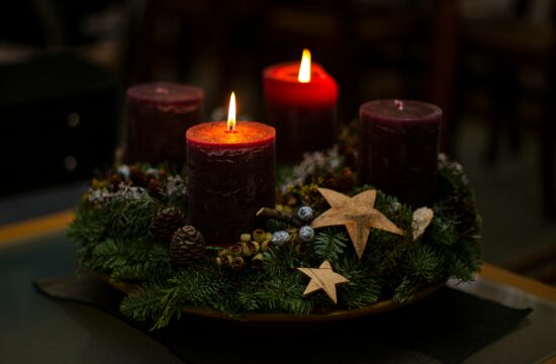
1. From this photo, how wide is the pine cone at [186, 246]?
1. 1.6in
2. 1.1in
2. 1.1in
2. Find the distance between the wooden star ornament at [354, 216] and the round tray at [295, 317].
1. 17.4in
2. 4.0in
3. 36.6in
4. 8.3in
2. 4.0in
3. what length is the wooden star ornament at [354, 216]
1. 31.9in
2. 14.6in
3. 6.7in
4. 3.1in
4. 3.1in
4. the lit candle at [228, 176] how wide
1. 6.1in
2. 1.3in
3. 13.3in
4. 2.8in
4. 2.8in
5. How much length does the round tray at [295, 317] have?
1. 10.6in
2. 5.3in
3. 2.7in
1. 10.6in
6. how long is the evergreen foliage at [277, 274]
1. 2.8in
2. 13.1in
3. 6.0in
2. 13.1in
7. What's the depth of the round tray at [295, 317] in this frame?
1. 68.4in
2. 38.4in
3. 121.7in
2. 38.4in
